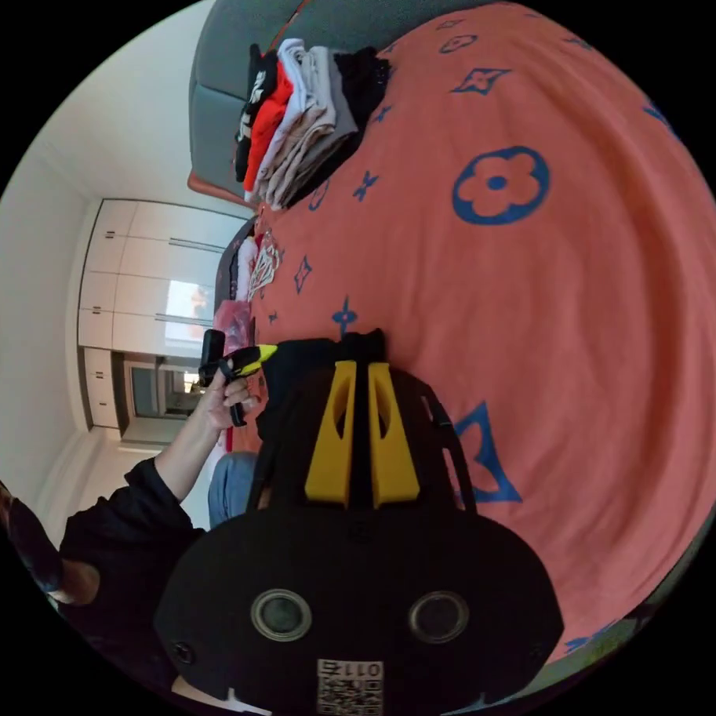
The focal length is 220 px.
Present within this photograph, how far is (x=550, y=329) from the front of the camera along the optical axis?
85mm

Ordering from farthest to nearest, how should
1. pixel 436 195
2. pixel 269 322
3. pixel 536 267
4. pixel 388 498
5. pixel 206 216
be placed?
pixel 206 216, pixel 269 322, pixel 436 195, pixel 536 267, pixel 388 498

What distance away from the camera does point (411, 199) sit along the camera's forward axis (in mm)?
175

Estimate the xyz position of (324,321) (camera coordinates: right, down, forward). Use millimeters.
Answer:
(-47, -51, 300)

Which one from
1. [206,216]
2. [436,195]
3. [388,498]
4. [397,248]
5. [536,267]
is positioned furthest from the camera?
[206,216]

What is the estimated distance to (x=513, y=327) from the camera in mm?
104

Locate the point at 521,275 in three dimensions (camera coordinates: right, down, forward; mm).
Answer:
(93, -46, 99)

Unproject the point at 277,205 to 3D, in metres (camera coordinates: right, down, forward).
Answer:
(-0.228, -0.433, 0.512)

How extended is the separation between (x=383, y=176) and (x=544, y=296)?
0.761 ft

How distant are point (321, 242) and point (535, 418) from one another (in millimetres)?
370

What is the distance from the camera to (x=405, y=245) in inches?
7.06

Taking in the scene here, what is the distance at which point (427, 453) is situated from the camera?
69 mm

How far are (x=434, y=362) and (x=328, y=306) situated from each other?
187mm

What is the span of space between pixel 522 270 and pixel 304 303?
0.331 metres

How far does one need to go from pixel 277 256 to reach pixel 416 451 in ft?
2.135

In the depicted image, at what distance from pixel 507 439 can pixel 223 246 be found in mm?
3078

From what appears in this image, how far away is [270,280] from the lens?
1.910ft

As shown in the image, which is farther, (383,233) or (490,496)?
(383,233)

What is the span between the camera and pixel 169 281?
1.985 metres

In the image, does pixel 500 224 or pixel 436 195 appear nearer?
pixel 500 224

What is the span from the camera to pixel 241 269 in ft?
3.355

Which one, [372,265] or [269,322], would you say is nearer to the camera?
[372,265]

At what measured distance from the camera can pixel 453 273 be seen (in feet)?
0.456
